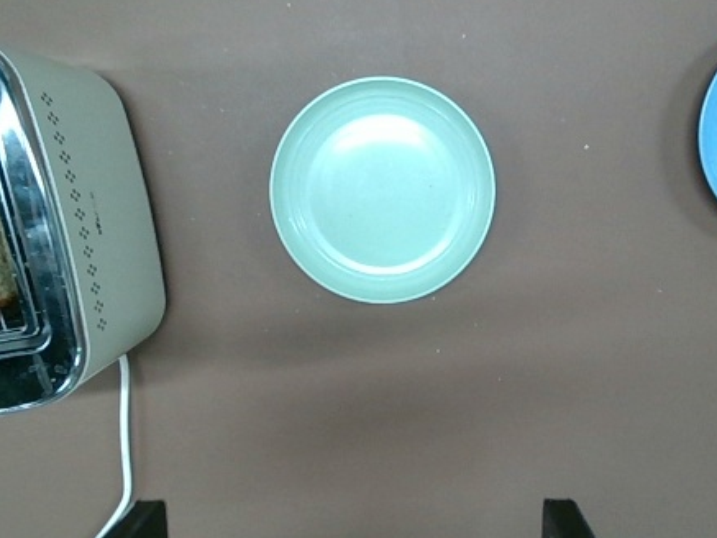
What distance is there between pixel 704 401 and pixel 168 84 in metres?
0.590

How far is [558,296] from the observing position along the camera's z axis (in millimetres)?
593

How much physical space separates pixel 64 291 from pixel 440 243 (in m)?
0.310

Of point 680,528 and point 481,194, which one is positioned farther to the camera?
point 680,528

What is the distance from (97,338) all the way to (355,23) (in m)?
0.337

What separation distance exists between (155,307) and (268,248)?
0.370 feet

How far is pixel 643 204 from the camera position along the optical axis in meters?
0.573

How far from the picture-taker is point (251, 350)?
24.28 inches

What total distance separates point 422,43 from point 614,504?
0.487 metres

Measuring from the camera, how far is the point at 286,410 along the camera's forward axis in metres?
0.625

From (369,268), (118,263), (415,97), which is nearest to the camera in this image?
(118,263)

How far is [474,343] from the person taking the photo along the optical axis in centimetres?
60.5

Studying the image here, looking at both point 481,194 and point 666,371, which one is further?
point 666,371

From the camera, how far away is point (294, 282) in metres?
0.603

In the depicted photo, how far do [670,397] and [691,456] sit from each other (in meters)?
0.068

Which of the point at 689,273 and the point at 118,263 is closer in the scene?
the point at 118,263

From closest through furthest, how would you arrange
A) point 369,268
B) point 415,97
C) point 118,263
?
point 118,263 → point 415,97 → point 369,268

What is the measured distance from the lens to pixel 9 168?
41.5 centimetres

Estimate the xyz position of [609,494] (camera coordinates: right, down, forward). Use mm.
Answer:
(253, 228, 624)

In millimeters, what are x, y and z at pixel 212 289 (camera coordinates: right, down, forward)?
(-137, 19, 608)

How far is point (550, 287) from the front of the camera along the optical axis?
592 millimetres

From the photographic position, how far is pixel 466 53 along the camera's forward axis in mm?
560

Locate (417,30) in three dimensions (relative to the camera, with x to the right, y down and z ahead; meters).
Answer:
(0.052, -0.211, 0.559)
